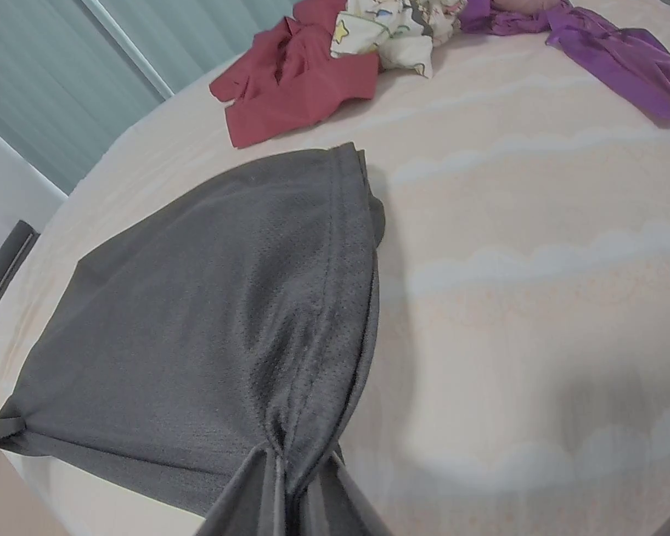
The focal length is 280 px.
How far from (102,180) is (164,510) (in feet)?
2.880

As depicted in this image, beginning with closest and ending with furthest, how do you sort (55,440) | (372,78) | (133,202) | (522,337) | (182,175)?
1. (522,337)
2. (55,440)
3. (372,78)
4. (182,175)
5. (133,202)

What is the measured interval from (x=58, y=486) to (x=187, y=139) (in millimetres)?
492

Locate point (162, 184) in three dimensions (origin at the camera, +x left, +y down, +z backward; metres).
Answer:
(0.227, -0.118, -0.332)

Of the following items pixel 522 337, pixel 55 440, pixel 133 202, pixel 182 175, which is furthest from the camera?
pixel 133 202

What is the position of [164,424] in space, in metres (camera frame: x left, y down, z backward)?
(0.074, 0.069, -0.100)

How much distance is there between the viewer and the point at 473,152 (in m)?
0.160

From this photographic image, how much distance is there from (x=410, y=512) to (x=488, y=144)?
187 mm

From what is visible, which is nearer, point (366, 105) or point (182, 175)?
point (366, 105)

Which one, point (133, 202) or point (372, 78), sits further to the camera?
point (133, 202)

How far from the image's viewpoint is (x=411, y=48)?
0.766ft

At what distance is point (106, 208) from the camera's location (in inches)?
16.39

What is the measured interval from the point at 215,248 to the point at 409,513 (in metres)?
0.142

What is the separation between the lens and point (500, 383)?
89 mm

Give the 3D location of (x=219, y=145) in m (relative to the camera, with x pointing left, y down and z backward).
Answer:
(0.139, -0.156, -0.323)

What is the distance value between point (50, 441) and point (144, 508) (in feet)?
0.384

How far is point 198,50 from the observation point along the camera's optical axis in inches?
47.41

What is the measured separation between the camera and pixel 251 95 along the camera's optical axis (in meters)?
0.263

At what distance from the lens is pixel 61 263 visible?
0.370 meters

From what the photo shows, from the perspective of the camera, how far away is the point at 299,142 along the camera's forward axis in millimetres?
241

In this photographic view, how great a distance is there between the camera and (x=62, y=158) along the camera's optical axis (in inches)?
60.82

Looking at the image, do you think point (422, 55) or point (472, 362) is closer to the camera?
point (472, 362)

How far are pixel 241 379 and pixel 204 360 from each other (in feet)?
0.076
